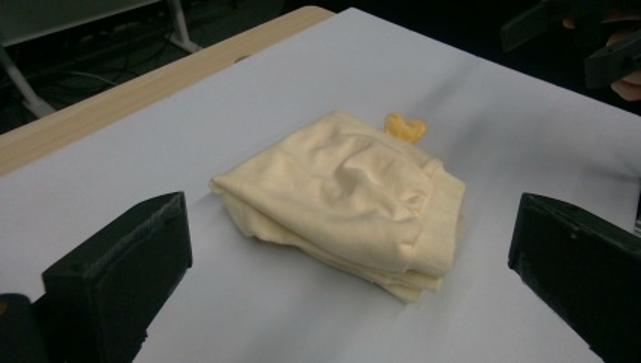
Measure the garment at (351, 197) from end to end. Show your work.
Actual size ~ 18.6 cm
Edge pixels: (253, 157), (456, 240)
Apparent size = sqrt((456 - 253)**2 + (240 - 157)**2) = 219 px
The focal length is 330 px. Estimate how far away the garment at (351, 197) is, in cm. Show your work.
Depth = focal length * actual size / apparent size = 330 * 18.6 / 219 = 28.0 cm
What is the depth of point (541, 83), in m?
0.486
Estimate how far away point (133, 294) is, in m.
0.064
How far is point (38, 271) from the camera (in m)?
0.260
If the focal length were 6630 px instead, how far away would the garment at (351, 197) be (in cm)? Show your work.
Depth = focal length * actual size / apparent size = 6630 * 18.6 / 219 = 563.1 cm
